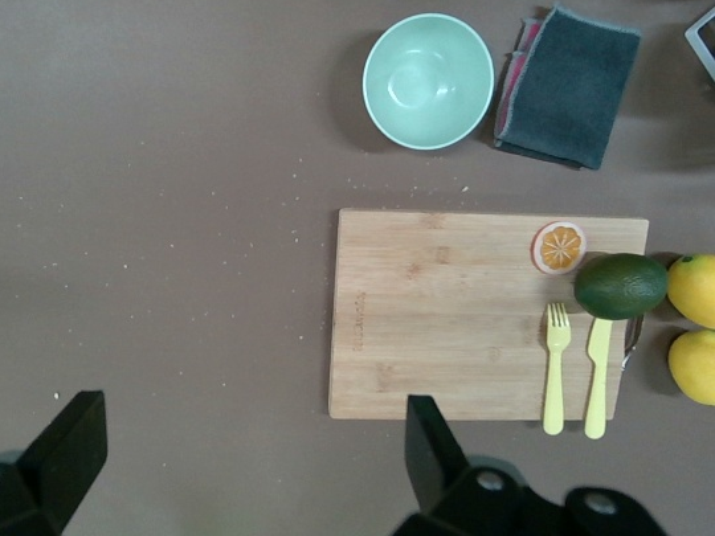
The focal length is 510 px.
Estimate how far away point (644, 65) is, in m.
0.51
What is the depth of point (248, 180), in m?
0.53
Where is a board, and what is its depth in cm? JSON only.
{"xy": [450, 311], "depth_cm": 54.7}
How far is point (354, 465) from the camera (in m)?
0.60
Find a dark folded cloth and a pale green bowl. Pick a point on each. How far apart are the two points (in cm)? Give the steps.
Dark folded cloth: at (568, 86), depth ≈ 49.9 cm
Pale green bowl: at (429, 81), depth ≈ 49.7 cm
Gap in the image plane ≈ 13.8 cm
Depth gap = 49.9 - 49.7 = 0.2 cm
Total distance = sqrt(gap in the image plane^2 + depth gap^2) = sqrt(13.8^2 + 0.2^2) = 13.8 cm
